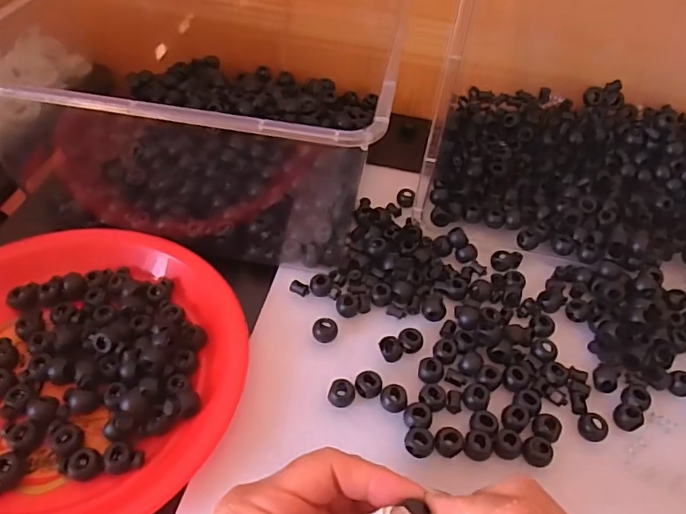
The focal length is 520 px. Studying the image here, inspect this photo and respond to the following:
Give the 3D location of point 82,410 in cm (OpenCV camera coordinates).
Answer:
(-16.0, 9.4, 32.0)

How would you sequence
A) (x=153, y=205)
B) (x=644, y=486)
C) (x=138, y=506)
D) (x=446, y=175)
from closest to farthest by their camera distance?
(x=138, y=506) → (x=644, y=486) → (x=153, y=205) → (x=446, y=175)

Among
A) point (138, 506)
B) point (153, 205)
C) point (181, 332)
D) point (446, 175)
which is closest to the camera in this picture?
point (138, 506)

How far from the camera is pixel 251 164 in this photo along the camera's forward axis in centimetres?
44.3

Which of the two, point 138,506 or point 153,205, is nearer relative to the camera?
point 138,506

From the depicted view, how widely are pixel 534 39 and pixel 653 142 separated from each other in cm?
14.5

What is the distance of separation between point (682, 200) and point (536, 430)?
273 mm

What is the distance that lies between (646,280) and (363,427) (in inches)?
10.05

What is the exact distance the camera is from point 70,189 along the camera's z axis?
0.425m

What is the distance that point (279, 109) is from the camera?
476 millimetres

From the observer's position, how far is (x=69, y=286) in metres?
0.378

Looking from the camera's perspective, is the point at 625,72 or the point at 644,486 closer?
the point at 644,486

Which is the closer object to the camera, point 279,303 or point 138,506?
point 138,506

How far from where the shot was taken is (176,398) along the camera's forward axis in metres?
0.317

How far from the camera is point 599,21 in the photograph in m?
0.475

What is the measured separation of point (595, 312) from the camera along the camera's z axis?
39.1 centimetres

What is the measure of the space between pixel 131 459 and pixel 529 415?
0.802 ft

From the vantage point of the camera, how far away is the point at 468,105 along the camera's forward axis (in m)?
0.504

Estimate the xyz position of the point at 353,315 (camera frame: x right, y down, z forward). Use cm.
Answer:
(0.7, 4.2, 38.0)

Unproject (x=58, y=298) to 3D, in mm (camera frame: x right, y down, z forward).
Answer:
(-205, 30, 376)

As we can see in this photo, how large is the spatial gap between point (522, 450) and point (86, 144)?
42.7 centimetres

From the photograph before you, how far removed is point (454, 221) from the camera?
44.1 cm

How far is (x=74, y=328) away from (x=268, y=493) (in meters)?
0.196
